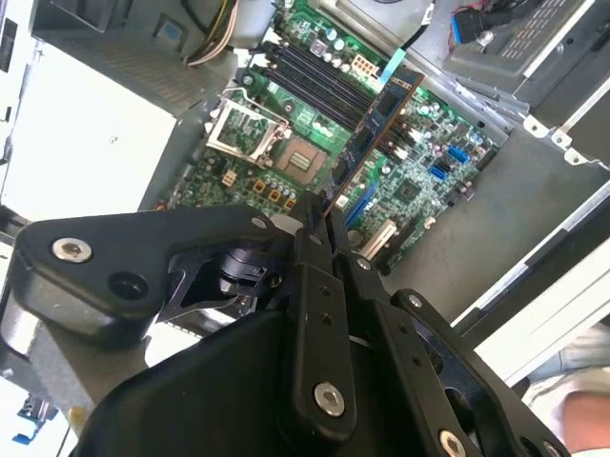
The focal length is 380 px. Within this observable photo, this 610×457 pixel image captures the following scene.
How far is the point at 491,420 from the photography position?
0.08 meters

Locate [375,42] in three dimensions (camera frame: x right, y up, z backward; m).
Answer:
(0.063, 0.165, -0.332)

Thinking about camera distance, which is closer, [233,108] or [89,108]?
[89,108]

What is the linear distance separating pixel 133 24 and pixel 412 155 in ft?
0.92

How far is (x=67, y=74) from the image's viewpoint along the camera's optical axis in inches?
8.10

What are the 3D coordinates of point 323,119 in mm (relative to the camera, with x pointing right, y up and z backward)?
(18, 102, -355)

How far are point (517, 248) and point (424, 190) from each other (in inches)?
4.74

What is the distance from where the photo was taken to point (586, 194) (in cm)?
24.7

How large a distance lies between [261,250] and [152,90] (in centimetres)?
16.8

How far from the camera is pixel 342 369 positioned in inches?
2.77

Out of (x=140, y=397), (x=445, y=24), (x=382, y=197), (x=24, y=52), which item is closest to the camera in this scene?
(x=140, y=397)

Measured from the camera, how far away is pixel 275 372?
7.3 centimetres

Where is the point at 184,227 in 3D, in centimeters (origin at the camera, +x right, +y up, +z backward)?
(-3.0, 0.0, -9.4)

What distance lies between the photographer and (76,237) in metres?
0.07

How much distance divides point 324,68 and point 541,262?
8.99 inches

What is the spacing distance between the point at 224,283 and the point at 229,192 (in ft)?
0.96

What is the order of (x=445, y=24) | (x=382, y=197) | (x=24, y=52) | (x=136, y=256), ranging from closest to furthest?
(x=136, y=256) < (x=24, y=52) < (x=445, y=24) < (x=382, y=197)

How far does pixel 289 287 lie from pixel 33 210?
0.23 metres

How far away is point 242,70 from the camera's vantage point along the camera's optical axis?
0.34 meters

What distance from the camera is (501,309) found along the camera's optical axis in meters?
0.26

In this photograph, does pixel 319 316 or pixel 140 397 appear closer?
pixel 140 397

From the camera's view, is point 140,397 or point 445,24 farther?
point 445,24

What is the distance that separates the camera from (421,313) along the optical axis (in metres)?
0.11
